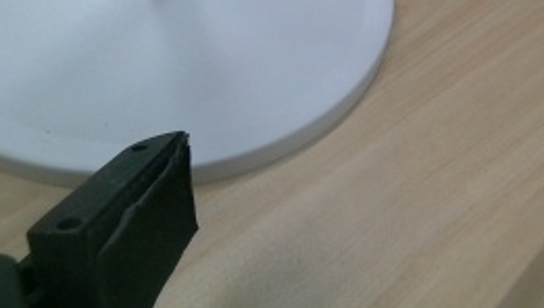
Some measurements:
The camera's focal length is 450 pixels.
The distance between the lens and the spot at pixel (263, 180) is 15.9 centimetres.
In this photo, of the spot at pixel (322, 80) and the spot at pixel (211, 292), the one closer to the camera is the spot at pixel (211, 292).
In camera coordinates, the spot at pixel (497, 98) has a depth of 18.1 centimetres.
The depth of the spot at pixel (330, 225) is 15.1 centimetres.
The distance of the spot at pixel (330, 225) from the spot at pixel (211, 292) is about 4.2 centimetres.
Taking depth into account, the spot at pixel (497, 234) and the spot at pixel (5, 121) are 16.9 centimetres apart.
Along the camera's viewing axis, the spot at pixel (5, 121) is 15.9 centimetres out.
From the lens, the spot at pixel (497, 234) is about 15.0 centimetres away.
